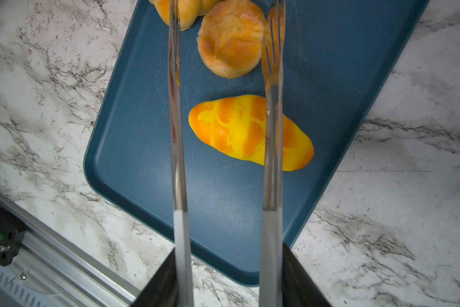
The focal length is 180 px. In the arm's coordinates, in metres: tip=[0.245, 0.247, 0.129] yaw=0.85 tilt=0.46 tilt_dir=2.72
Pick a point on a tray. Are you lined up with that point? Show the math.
Tray: at (346, 38)
Going straight down, the gripper lands at: (244, 199)
Error right in the picture ≈ 0.103 m
Error up in the picture ≈ 0.158 m
Picture right, in the arm's axes = (cos(yaw), sin(yaw)) = (cos(0.85), sin(0.85)) = (0.660, 0.751)
Picture up, in the arm's axes = (-sin(yaw), cos(yaw)) = (-0.751, 0.660)
Move = error right · picture right + error up · picture up = 0.103 · (0.660, 0.751) + 0.158 · (-0.751, 0.660) = (-0.051, 0.182) m
Target = tip + move = (0.245, 0.247) + (-0.051, 0.182) = (0.194, 0.429) m
Distance to move = √((-0.051)² + 0.182²) = 0.189 m
Lined up (within 0.02 m)? 0.189 ≥ 0.02, so no
